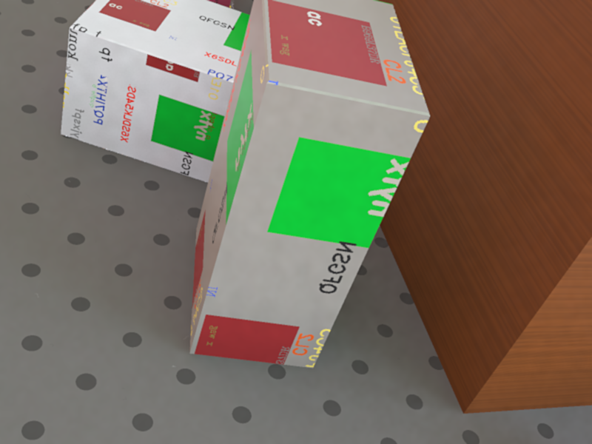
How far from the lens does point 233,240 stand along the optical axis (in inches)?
13.18

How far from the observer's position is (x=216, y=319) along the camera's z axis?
0.370 m

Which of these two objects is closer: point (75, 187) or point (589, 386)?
point (589, 386)

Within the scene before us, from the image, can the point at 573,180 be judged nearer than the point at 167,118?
Yes

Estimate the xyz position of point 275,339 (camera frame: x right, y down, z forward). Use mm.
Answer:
(-10, 60, 383)

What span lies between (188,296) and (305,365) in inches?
2.96

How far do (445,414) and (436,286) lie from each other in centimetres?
7.4

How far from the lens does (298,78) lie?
0.289 metres

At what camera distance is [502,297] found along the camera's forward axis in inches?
14.90

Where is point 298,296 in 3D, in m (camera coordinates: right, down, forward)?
(0.001, 0.036, 0.362)

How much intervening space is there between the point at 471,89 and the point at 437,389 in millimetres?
165

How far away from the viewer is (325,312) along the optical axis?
0.372 m

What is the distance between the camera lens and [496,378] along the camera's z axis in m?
0.388

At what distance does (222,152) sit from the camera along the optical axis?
38.7 cm

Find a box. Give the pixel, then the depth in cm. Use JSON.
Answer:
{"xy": [153, 79], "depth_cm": 44.9}

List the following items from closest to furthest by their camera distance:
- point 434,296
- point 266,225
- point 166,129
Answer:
1. point 266,225
2. point 434,296
3. point 166,129

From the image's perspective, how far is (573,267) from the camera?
0.334 m
